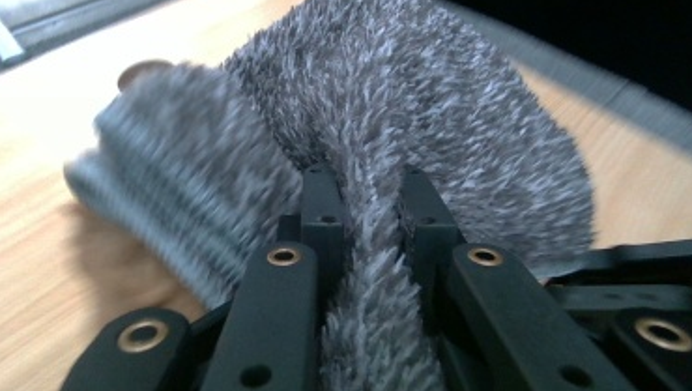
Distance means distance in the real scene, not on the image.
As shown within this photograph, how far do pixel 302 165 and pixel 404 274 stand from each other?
54mm

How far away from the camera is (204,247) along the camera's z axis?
12.9 cm

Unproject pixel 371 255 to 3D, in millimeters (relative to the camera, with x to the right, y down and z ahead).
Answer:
(5, 13, 85)

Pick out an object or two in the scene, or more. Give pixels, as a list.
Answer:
- grey fuzzy cloth (425,98)

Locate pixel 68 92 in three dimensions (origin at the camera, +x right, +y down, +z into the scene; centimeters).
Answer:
(-22.2, -8.2, 31.8)

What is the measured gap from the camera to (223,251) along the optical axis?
0.13 metres

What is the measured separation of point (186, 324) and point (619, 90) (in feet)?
1.38

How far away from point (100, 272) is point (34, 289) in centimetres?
3.5

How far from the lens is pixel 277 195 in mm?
122

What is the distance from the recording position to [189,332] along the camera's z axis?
0.06 m

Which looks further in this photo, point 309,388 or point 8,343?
point 8,343

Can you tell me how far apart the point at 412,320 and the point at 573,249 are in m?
0.07

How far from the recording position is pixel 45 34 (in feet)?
4.40

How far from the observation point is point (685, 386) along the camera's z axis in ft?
0.17

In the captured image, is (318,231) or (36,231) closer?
(318,231)

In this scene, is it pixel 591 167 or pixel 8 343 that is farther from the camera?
pixel 591 167

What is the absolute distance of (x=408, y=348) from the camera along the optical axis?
78mm

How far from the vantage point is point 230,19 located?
1.280 ft
